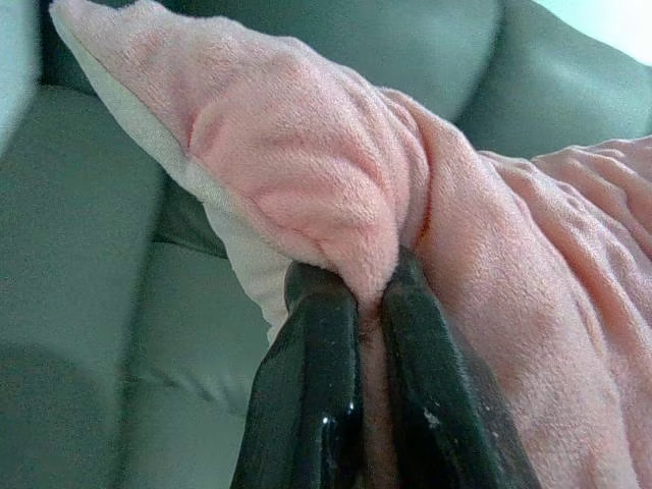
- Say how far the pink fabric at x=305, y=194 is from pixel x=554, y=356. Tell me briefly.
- Roughly 0.058 m.
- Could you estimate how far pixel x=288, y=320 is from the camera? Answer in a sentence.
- I'd say 0.074 m.
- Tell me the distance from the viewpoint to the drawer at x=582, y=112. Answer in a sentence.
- This photo doesn't show any drawer.
